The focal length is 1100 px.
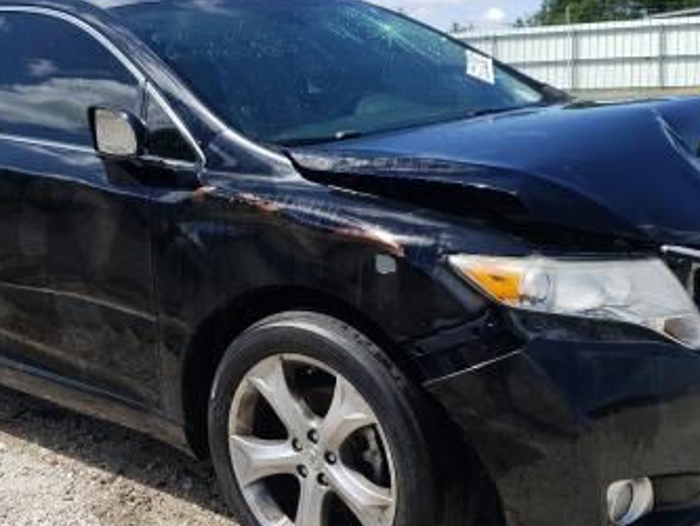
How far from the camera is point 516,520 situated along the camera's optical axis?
8.86 ft

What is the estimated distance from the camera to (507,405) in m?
2.58

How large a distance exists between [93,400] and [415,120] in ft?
4.50

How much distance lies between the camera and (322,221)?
111 inches

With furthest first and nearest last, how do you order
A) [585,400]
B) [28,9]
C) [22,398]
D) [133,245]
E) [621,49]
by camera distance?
[621,49]
[22,398]
[28,9]
[133,245]
[585,400]

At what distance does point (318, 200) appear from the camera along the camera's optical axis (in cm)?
287

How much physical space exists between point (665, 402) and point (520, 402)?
0.33 meters

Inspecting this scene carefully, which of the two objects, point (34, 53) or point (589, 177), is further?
point (34, 53)

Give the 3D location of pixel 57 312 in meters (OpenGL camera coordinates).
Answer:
(-0.96, -0.16, -3.57)

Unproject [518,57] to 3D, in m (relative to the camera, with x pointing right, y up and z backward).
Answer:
(5.30, 6.49, -35.36)

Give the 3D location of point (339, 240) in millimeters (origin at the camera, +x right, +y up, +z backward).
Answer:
(-27, 56, -2788)

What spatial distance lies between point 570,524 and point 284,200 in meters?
1.09

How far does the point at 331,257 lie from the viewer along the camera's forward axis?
9.19ft

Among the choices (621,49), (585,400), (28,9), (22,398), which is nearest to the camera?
(585,400)

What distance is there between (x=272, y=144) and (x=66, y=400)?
1.22 meters

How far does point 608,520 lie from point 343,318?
2.68 feet

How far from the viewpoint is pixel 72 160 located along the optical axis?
347 centimetres

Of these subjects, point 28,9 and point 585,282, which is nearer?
point 585,282

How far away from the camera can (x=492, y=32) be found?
1439 inches

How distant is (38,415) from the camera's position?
448 cm

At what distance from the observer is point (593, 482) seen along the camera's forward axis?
258cm

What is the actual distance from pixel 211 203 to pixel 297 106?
51 cm

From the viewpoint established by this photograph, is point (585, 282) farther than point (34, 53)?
No
